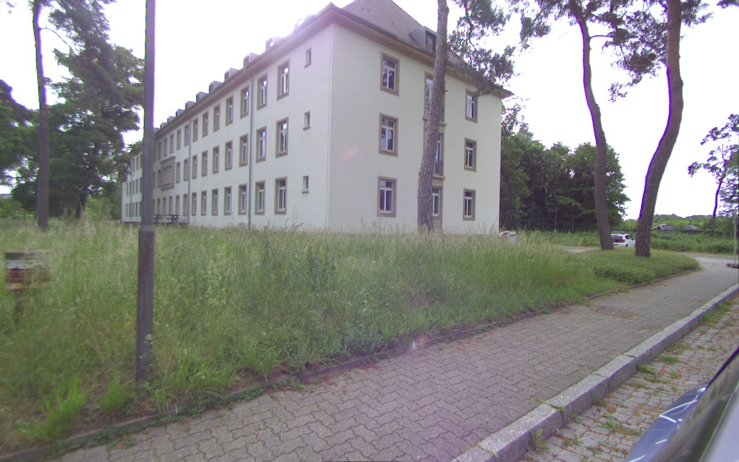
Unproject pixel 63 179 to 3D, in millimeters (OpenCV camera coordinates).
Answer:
(-30287, -4586, 38426)

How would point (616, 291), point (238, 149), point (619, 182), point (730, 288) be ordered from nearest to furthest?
point (616, 291)
point (730, 288)
point (238, 149)
point (619, 182)

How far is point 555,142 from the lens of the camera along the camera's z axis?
71.1 metres

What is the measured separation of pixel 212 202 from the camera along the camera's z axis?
33245 millimetres

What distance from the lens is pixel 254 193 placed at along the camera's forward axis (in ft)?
87.2

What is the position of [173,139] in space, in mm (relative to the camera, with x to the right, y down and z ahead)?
(-21465, -9379, 43017)

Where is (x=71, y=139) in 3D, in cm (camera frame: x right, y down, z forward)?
(-3018, -857, 3933)

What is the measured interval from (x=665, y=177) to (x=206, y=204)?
3235 cm

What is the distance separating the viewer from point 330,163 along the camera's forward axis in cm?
1977

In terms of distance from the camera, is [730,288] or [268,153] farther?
[268,153]

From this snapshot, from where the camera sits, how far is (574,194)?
7016cm

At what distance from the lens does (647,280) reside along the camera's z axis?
35.2 feet

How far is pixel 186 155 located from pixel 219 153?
31.4 feet

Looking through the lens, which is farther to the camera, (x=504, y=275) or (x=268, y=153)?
(x=268, y=153)

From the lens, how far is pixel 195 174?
36.6 m

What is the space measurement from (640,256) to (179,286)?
15710mm

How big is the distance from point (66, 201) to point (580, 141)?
250 ft

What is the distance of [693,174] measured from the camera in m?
59.7

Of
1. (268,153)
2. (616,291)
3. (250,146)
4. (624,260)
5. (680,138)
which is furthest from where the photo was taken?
(250,146)

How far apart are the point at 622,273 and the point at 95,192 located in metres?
49.5

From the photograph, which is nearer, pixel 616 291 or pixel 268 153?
pixel 616 291

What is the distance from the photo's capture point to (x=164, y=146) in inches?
1840

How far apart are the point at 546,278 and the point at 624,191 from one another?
68938 millimetres
